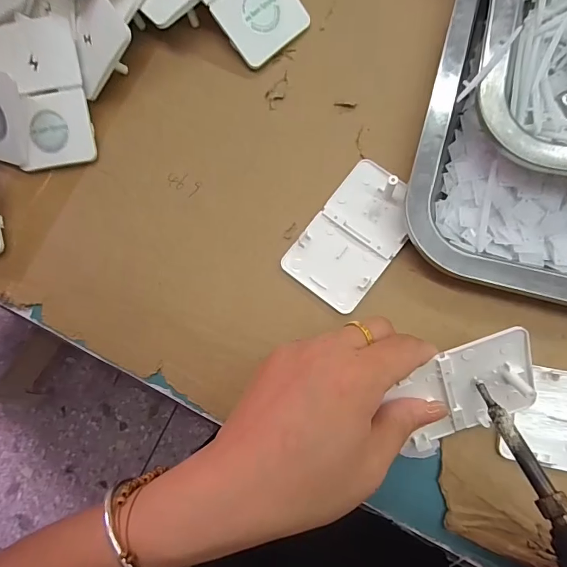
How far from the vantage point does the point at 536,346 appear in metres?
0.220

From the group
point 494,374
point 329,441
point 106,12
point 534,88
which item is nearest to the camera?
point 329,441

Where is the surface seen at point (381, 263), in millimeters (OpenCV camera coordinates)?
(58, -10, 234)

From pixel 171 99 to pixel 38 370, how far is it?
0.958 m

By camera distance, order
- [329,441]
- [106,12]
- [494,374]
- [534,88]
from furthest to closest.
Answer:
[106,12] → [534,88] → [494,374] → [329,441]

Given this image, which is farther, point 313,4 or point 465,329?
point 313,4

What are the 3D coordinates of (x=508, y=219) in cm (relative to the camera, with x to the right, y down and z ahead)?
(12.7, -3.4, 22.6)

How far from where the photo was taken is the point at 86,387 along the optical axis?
3.376 ft

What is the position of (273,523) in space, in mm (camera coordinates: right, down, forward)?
(-4, 93, 143)

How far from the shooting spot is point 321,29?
0.919 feet

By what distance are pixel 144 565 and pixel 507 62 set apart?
11.72 inches

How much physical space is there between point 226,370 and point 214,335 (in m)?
0.022

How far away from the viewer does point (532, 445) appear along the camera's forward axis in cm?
20.3

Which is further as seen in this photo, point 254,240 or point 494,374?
point 254,240

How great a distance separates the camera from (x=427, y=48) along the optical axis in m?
0.268

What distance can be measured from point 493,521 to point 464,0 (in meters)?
0.298

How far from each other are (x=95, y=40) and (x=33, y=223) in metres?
0.123

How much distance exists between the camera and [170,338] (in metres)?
0.237

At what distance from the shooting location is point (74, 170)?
268 mm

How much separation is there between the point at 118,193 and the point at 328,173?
13.6cm

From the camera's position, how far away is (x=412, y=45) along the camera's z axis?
0.887 ft

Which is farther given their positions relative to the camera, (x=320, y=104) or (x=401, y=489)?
(x=320, y=104)

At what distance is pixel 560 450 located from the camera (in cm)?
20.1
